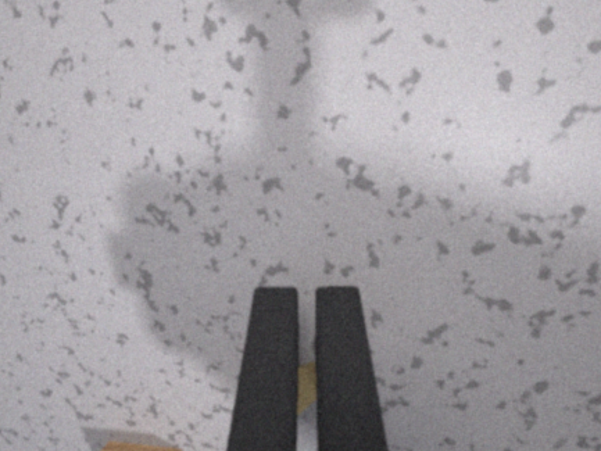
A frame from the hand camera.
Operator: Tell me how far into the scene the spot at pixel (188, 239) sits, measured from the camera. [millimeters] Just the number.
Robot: 115
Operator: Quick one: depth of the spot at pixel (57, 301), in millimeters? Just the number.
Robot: 141
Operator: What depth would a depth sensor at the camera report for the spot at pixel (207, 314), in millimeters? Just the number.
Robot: 123
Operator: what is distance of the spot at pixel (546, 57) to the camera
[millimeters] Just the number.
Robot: 73
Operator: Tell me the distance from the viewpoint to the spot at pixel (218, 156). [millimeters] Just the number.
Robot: 102
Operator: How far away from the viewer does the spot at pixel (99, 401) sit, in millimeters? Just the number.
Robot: 157
